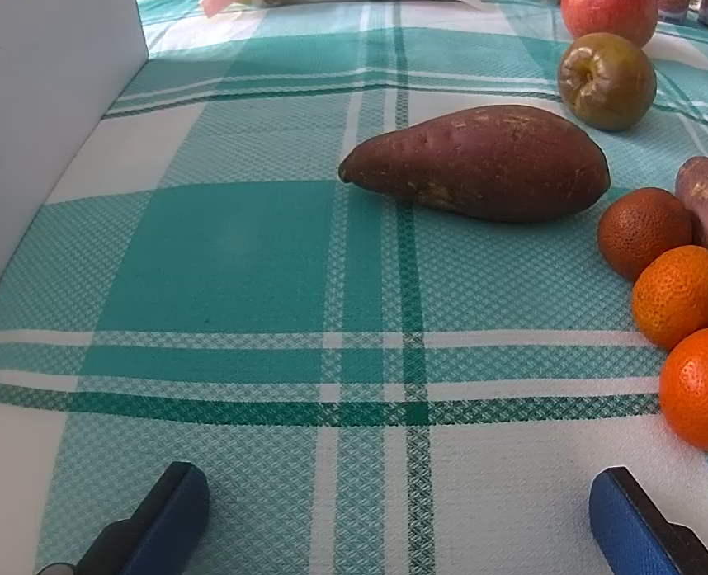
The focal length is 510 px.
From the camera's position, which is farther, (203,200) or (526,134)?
(203,200)

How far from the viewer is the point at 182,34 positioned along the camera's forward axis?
33.0 cm

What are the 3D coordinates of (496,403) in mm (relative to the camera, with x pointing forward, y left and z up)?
(121, -35, -29)

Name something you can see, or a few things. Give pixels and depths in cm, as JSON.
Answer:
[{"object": "large sweet potato", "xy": [475, 162], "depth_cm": 15.0}, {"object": "greenish-brown apple", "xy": [605, 80], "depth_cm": 18.9}, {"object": "red apple", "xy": [609, 2], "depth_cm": 25.3}]

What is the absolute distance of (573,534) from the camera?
0.10 meters

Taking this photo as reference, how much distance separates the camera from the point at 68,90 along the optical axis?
20.8 centimetres

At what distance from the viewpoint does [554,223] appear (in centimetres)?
16.5

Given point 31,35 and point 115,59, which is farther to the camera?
point 115,59

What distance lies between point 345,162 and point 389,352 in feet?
0.23

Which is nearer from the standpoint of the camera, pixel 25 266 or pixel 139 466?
pixel 139 466

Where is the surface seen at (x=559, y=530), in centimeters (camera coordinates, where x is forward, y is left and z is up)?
(9.8, -4.5, -5.4)

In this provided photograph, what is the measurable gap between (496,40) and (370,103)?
0.12m

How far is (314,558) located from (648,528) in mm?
69

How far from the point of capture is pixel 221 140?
0.697ft

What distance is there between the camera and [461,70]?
9.90 inches

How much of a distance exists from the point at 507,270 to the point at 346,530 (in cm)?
9.0

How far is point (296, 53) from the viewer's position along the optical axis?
0.913 feet

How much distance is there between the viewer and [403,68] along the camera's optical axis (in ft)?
0.83
